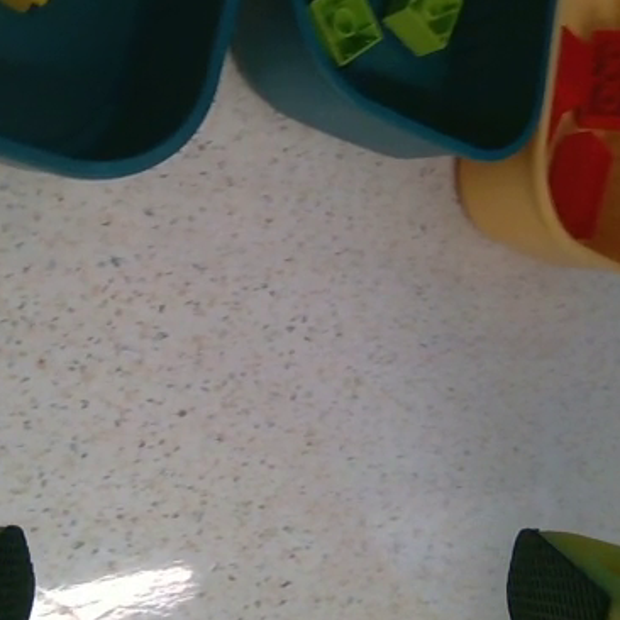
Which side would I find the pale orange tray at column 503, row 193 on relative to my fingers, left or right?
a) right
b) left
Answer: a
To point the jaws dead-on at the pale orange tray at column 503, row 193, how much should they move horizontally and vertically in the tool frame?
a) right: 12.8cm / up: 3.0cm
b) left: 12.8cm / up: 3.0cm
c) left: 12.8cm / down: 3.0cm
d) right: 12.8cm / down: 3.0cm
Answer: d
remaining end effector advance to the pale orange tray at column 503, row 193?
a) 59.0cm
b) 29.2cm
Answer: b
